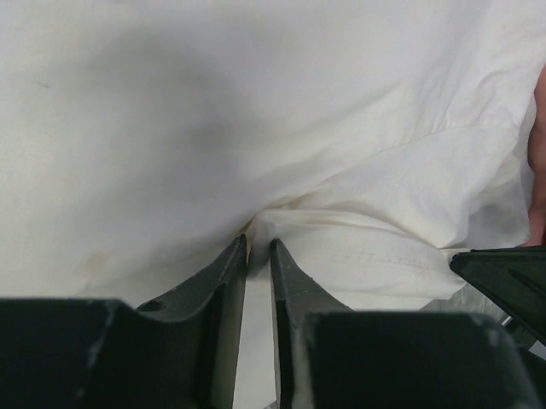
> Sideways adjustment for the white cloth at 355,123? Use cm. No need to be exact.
5 cm to the right
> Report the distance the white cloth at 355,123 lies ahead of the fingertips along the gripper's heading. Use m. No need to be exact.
0.07 m
